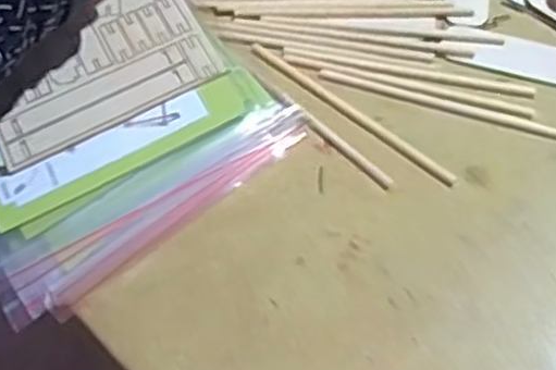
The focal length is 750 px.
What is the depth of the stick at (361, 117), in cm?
43.7
